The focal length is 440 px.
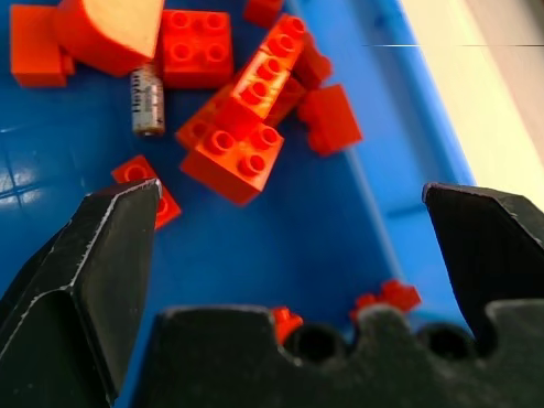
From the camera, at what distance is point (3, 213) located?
168mm

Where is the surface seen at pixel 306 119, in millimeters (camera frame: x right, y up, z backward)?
(16, 39, -199)

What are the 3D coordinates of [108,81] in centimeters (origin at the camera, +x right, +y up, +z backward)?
(-7.3, 5.5, -19.0)

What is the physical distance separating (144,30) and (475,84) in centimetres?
17.4

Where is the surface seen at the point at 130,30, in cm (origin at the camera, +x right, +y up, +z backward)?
(-5.7, 7.0, -17.1)

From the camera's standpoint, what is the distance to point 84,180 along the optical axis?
17.9cm

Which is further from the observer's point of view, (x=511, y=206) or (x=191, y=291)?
(x=191, y=291)

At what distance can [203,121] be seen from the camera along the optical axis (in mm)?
182

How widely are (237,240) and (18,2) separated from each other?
143mm

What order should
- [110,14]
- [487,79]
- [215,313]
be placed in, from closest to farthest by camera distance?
[215,313], [110,14], [487,79]

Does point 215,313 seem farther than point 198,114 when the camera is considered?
No

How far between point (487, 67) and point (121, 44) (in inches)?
7.73

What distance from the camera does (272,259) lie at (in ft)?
0.63

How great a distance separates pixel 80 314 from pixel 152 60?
15.1 centimetres

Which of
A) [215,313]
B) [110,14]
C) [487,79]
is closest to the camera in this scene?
[215,313]

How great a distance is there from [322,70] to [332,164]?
4.5cm

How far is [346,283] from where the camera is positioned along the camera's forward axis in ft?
0.65

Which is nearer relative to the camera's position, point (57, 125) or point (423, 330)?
point (423, 330)

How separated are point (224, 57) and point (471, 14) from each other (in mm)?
153

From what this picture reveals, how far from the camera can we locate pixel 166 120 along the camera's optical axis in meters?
0.20

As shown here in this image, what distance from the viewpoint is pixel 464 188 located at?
3.58 inches

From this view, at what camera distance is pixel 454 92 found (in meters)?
0.22

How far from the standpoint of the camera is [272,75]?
0.569ft
